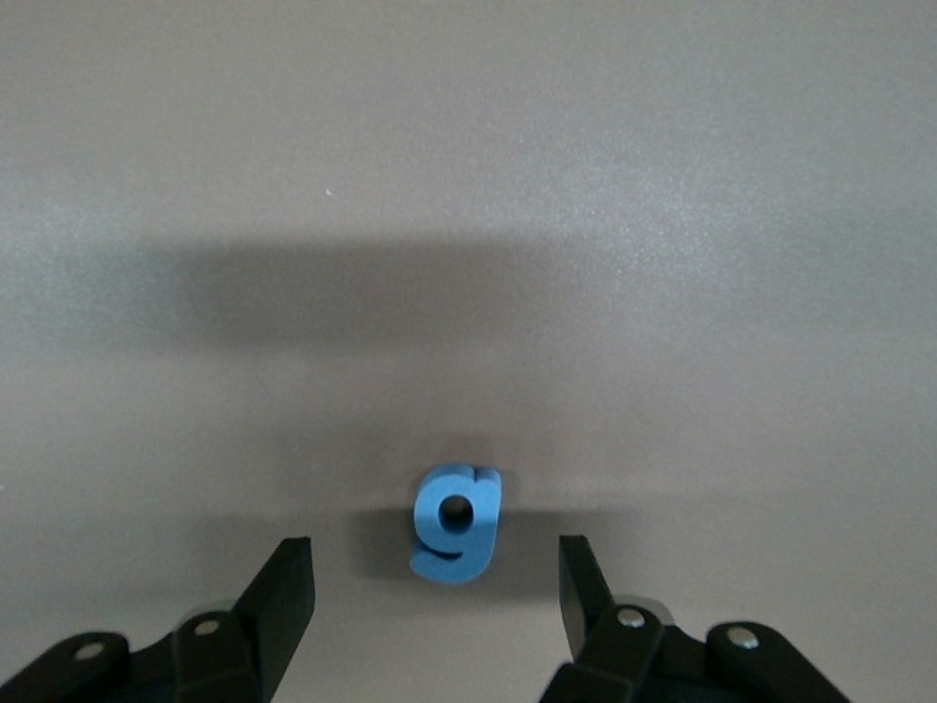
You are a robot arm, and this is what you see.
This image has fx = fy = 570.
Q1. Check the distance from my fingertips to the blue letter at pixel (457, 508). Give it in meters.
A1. 0.016

